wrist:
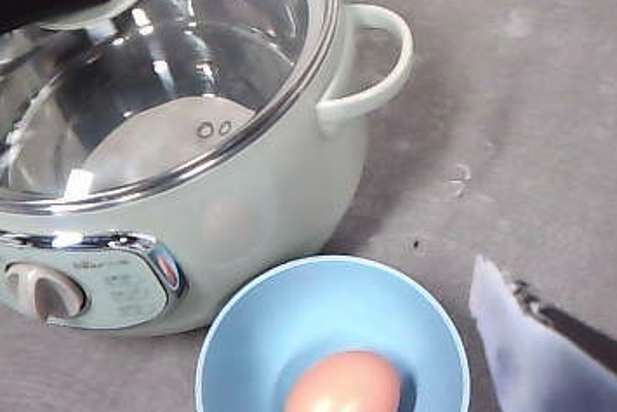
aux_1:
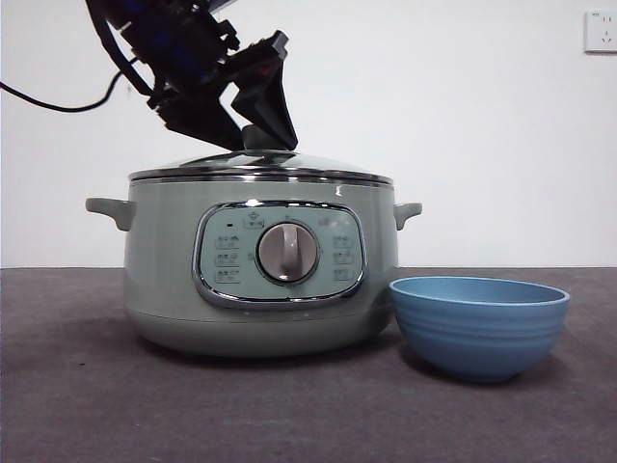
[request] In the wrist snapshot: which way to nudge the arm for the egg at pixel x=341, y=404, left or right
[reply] right
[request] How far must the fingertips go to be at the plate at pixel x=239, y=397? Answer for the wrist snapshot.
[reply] 26.3 centimetres
